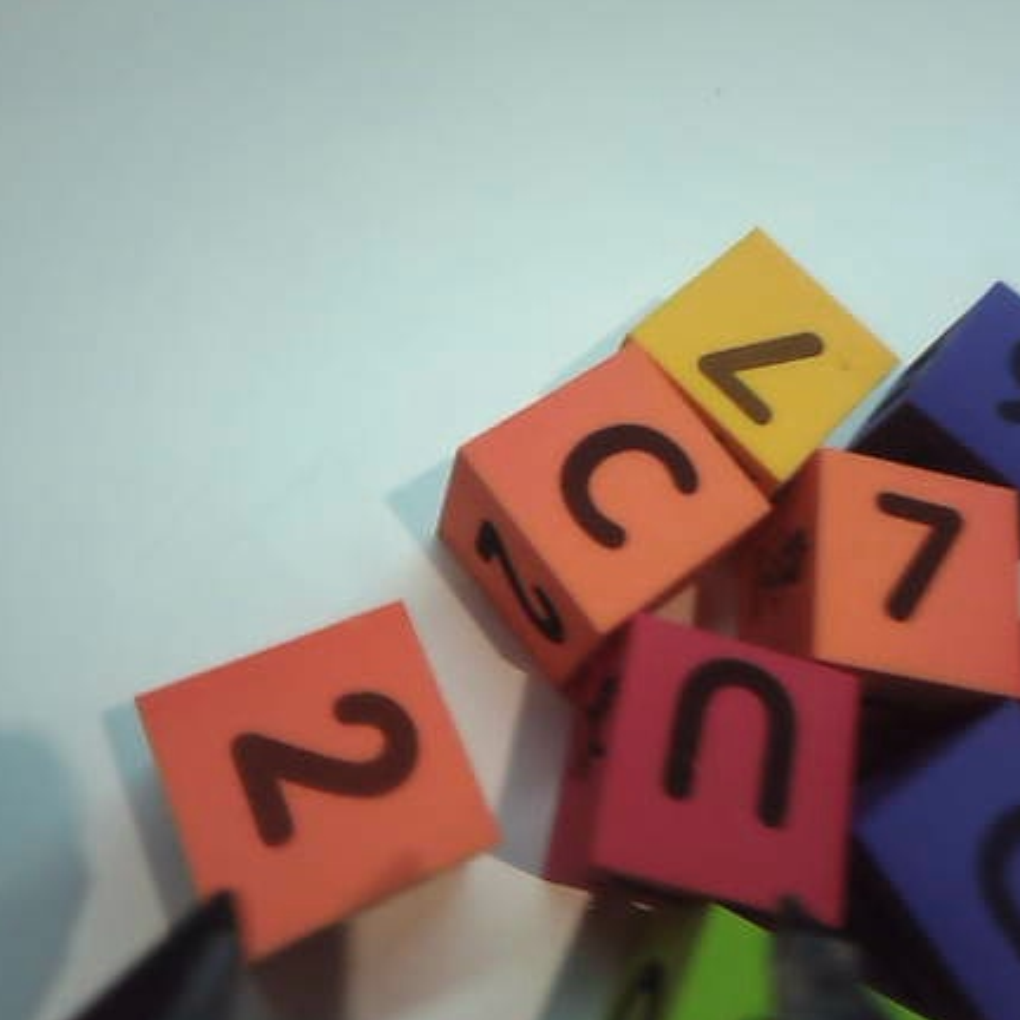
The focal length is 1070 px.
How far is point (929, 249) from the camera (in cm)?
34.5
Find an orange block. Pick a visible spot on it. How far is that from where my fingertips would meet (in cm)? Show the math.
Where the fingertips would meet: pixel (503, 935), depth ≈ 9.5 cm
Orange block: pixel (312, 761), depth ≈ 19.3 cm
Forward = object depth - fingertip depth = 19.3 - 9.5 = 9.8 cm
Right of the fingertips ≈ -4.4 cm
Down from the fingertips ≈ 0.8 cm
Total distance = √(forward² + right² + down²) = √(9.8² + (-4.4)² + 0.8²) = 10.8 cm
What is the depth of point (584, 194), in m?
0.320
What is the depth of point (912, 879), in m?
0.211
